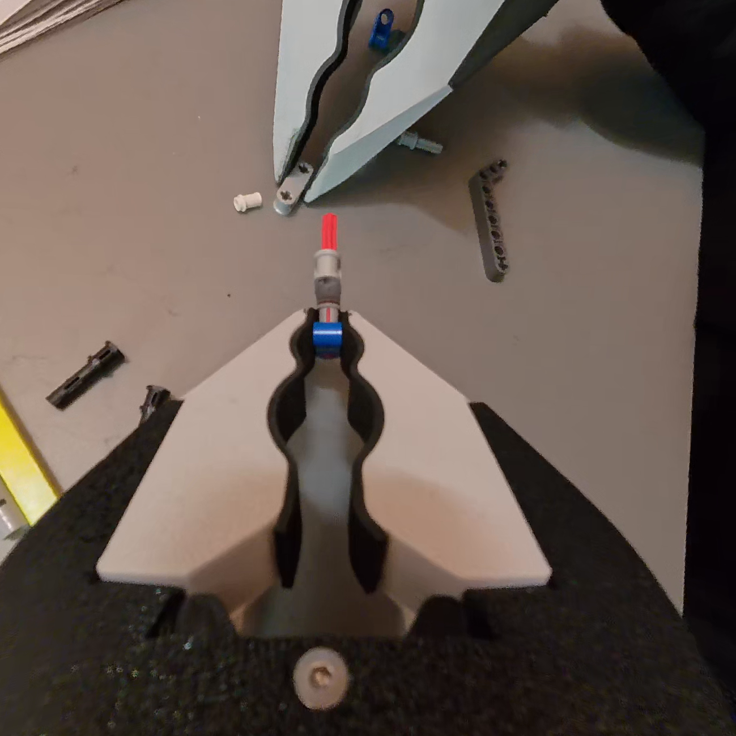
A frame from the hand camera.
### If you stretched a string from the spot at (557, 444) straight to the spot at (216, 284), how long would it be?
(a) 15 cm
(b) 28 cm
(a)

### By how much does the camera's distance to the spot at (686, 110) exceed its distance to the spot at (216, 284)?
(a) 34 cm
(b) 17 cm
(b)

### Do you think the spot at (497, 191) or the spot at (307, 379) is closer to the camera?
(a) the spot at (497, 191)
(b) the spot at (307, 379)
(b)

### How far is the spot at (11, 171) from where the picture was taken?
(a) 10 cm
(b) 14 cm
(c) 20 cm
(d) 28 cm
(b)

